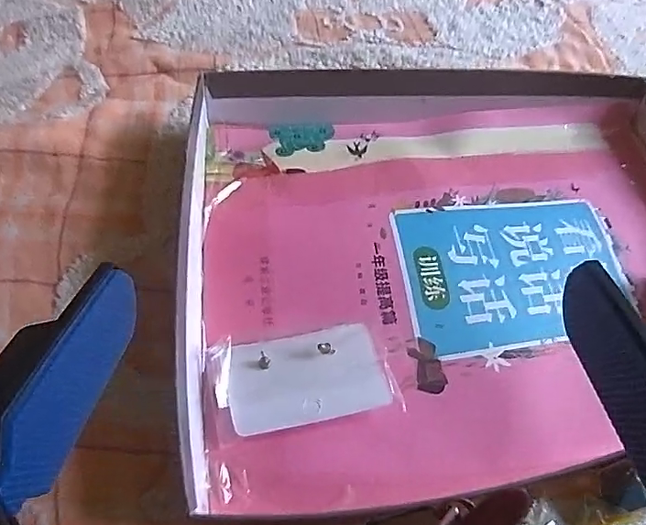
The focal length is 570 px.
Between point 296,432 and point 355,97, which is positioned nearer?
point 296,432

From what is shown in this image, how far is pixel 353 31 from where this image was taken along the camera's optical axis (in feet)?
1.253

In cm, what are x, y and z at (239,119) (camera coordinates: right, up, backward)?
(-4.8, 8.0, -31.2)

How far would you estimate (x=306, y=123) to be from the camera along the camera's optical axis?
31.9 cm

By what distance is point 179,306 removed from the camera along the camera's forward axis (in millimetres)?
213

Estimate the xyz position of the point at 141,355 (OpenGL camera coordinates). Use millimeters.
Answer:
(-78, -43, -237)

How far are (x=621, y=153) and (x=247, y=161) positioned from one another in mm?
239

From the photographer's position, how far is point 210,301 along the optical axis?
0.253 meters

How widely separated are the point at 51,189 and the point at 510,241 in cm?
24.2

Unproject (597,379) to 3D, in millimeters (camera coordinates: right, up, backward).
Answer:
(51, -25, -98)

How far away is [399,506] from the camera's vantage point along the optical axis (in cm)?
17.9

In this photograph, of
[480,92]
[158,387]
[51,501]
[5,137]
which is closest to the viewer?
[51,501]

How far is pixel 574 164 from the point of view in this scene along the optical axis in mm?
320

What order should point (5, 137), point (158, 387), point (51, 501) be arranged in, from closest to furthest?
point (51, 501) → point (158, 387) → point (5, 137)

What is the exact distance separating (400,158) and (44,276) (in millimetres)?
200

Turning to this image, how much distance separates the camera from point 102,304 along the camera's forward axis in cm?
10.2

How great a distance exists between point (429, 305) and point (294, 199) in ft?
0.289

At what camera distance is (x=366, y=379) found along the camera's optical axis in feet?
0.749

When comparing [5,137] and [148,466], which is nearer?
[148,466]

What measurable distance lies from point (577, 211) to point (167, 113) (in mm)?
245

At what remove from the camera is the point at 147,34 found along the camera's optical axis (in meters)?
0.358

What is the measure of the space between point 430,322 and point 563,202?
0.373 feet

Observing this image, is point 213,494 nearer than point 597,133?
Yes
